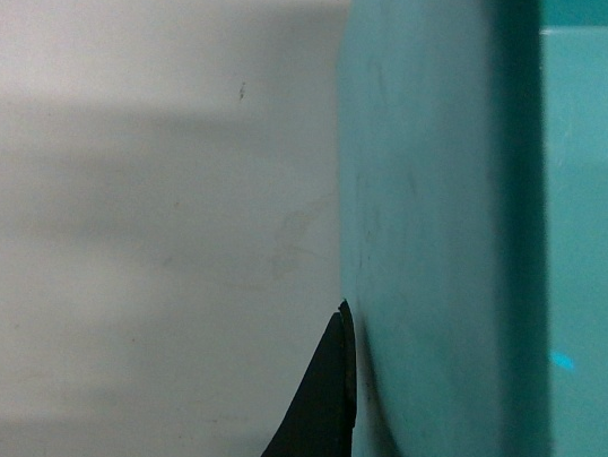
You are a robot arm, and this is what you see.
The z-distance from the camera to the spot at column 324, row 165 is 13.1cm.
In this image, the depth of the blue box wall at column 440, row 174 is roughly 5.4cm.
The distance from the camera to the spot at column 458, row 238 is 5.0cm.
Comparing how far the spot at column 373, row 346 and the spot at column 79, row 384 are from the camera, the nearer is the spot at column 373, row 346.
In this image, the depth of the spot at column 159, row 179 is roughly 13.0cm.
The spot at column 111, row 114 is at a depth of 13.0cm.
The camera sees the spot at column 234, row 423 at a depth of 12.6cm.
